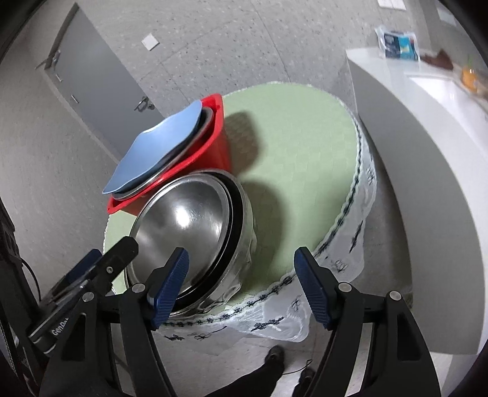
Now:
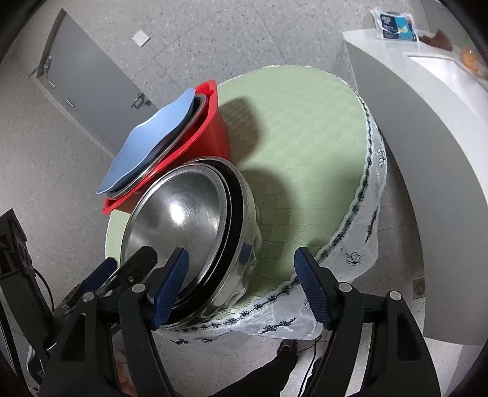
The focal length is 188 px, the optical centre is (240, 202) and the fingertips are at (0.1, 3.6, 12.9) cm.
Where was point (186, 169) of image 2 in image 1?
[192, 178]
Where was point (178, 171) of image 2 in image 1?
[185, 180]
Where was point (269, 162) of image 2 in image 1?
[266, 176]
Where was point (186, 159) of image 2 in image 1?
[192, 169]
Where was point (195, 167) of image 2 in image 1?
[201, 177]
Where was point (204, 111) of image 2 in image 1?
[211, 125]
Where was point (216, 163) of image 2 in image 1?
[220, 175]
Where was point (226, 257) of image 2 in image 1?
[225, 257]
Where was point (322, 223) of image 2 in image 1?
[310, 233]
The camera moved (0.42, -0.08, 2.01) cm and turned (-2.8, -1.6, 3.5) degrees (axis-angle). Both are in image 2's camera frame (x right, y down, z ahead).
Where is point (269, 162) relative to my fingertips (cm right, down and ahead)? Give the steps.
Same point in image 1: (266, 176)
Lens distortion: small
Without the rotation = (266, 176) rotated by (2.8, 1.6, -3.5) degrees = (270, 165)
Disparity in y = 165 − 162 = 3 px, too small to triangulate
Depth by eye ≈ 19.6 cm
Right of the camera ≈ 3.1 cm
Down from the camera ≈ -4.3 cm
Offset = (right, down, depth) − fingertips = (3.1, -4.3, 19.6) − (0.1, 3.6, 12.9) = (3.0, -7.9, 6.7) cm
Between the fingers? no
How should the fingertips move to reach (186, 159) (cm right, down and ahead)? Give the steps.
Same point in image 1: (192, 169)
Lens distortion: small
Without the rotation = (192, 169) rotated by (2.8, 1.6, -3.5) degrees = (195, 163)
Disparity in x = 195 − 186 = 9 px, too small to triangulate
Depth by eye ≈ 16.6 cm
Right of the camera ≈ -5.0 cm
Down from the camera ≈ -4.0 cm
Offset = (right, down, depth) − fingertips = (-5.0, -4.0, 16.6) − (0.1, 3.6, 12.9) = (-5.1, -7.6, 3.7) cm
Between the fingers? no
